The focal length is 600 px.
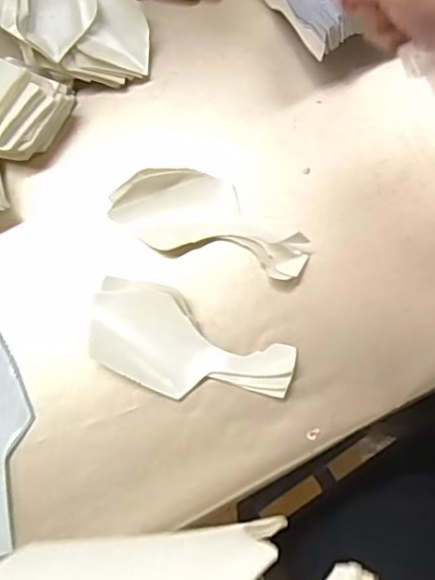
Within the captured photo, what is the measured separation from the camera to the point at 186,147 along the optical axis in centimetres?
56.6

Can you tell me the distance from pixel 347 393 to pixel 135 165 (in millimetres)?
285

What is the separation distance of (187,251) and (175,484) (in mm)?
195

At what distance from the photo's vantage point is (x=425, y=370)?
531 millimetres

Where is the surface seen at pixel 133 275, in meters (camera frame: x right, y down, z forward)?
(-0.075, -0.015, 0.548)

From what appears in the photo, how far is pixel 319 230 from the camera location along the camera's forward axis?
554mm

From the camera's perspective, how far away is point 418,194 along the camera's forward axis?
1.830 feet

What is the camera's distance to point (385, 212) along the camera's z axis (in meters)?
0.556

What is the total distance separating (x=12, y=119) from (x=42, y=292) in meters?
0.157

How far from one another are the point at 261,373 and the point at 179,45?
13.24 inches

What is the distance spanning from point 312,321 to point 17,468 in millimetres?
273

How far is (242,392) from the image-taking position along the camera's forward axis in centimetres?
53.1

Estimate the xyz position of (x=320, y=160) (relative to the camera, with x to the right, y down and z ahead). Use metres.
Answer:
(0.101, -0.126, 0.566)

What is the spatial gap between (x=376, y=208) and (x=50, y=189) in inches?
12.28

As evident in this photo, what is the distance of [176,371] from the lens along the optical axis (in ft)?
1.736

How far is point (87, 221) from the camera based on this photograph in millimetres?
567

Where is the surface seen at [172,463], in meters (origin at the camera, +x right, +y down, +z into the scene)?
(-0.036, 0.141, 0.526)

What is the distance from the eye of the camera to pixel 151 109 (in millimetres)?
575
